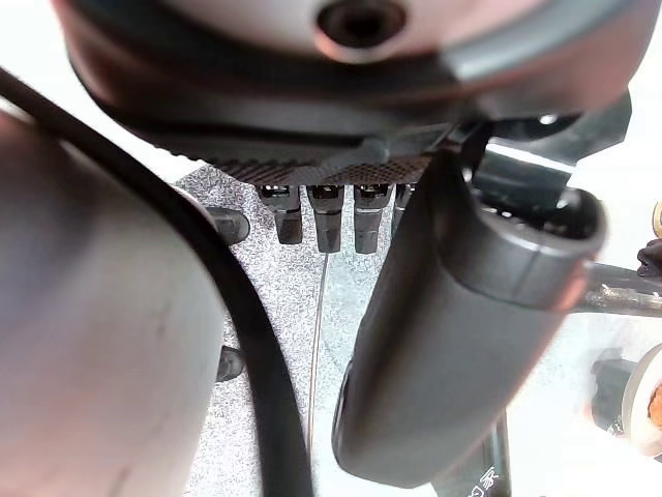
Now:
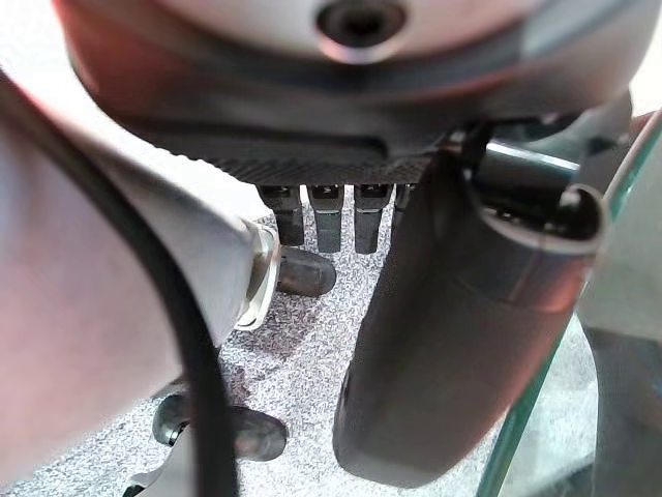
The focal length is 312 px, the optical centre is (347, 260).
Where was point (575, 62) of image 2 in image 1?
on the gripper
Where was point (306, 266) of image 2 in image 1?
[224, 221]
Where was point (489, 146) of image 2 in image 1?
on the gripper
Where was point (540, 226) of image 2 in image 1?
on the gripper
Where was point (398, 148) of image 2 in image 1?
on the gripper
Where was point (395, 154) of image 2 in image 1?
on the gripper
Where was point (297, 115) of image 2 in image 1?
on the gripper
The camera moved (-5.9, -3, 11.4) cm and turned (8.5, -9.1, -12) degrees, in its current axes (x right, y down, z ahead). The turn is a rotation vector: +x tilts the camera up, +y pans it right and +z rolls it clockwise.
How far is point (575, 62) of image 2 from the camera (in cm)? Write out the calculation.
Match in image 1: it moves with the camera, so can't triangulate
Estimated depth ~ 4.9 cm
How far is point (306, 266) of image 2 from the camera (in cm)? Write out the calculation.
Match in image 1: (224, 221)
Lens distortion: small
With the camera's turn undone = (224, 221) rotated by (-8.5, 9.1, 12) degrees = (284, 250)
Parallax in x = 284 - 306 = -22 px
Pixels from centre = 284 - 347 = -63 px
Depth = (focal length * move right - pixels from centre * move ahead) / parallax = (312 * (-5.9) - (-63) * 11.4) / (-22) = (-1840.8 - (-718.2)) / (-22) = -1122.6 / (-22) = 51.0 cm
